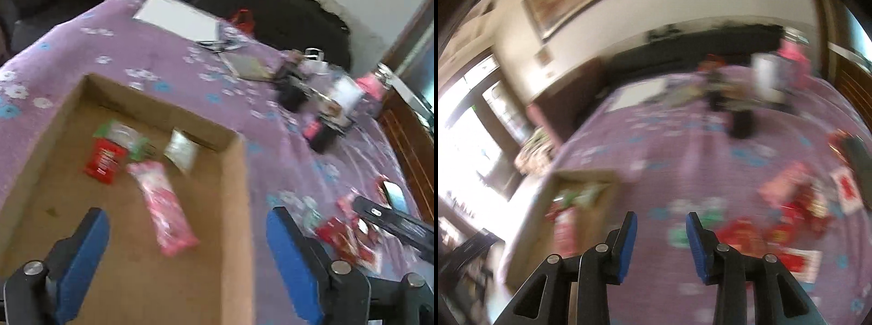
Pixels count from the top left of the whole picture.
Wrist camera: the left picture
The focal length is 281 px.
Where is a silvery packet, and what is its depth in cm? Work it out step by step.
Pixel: (181, 150)
Edge pixels: (169, 141), (194, 162)
Size in pixels = sqrt((194 - 169)**2 + (162 - 141)**2) = 33 px
Actual size ~ 3.7 cm
Depth = focal length * actual size / size in pixels = 281 * 3.7 / 33 = 31.5 cm
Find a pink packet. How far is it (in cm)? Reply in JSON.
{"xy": [164, 208], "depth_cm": 24.9}
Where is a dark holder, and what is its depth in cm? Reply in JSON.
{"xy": [323, 131], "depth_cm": 46.2}
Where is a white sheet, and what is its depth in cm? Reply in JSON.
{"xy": [178, 15], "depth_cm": 62.6}
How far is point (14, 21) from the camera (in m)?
0.974
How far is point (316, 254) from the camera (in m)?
0.080
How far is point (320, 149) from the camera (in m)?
0.476
